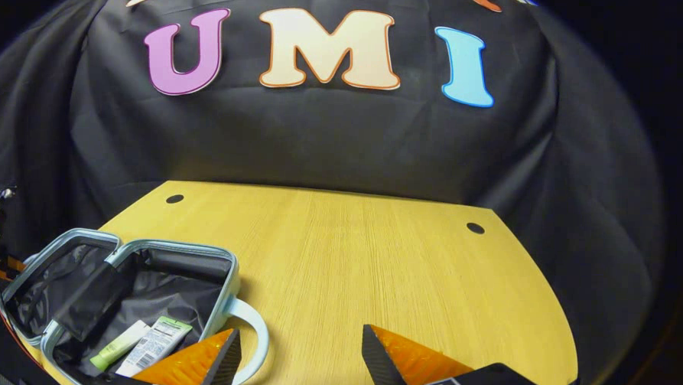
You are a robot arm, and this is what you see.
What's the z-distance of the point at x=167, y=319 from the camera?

approx. 23.6 centimetres

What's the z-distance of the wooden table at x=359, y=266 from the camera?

approx. 43.6 centimetres

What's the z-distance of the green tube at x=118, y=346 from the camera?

approx. 15.5 centimetres

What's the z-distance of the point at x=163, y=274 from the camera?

approx. 31.6 centimetres

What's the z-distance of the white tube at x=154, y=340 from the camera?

approx. 18.7 centimetres

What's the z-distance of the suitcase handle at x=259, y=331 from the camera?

approx. 23.3 centimetres

